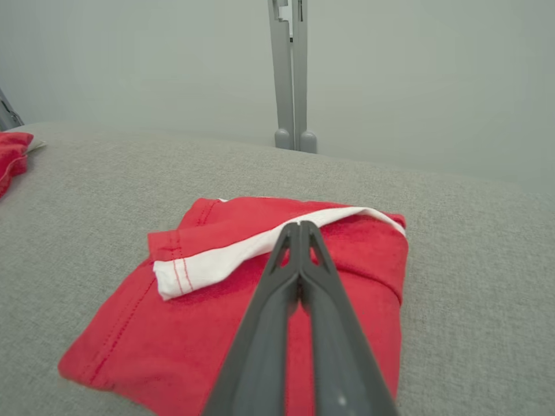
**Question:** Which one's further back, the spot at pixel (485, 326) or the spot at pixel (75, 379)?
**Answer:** spot at pixel (485, 326)

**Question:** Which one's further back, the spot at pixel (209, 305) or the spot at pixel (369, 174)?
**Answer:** spot at pixel (369, 174)

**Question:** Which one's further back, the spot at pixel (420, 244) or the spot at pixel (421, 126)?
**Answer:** spot at pixel (421, 126)

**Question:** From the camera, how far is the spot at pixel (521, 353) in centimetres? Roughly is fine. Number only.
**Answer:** 16

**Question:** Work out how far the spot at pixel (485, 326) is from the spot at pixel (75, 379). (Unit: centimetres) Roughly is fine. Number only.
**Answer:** 23

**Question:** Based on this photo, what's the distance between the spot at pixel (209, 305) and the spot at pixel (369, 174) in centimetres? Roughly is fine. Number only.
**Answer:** 24

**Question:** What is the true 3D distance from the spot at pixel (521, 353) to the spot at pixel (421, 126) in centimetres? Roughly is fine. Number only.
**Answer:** 53

